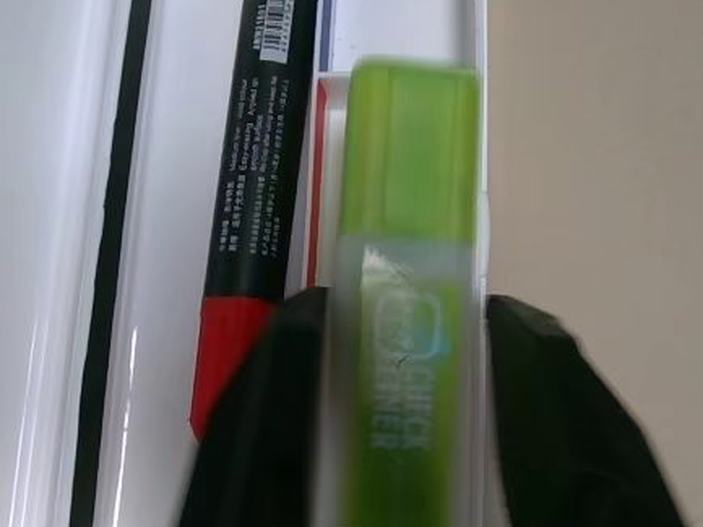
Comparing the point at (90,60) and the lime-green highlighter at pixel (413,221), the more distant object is the point at (90,60).
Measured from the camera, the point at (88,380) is 14 centimetres away.
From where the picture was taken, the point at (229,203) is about 14 centimetres away.
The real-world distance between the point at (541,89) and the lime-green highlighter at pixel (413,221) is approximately 6 centimetres.
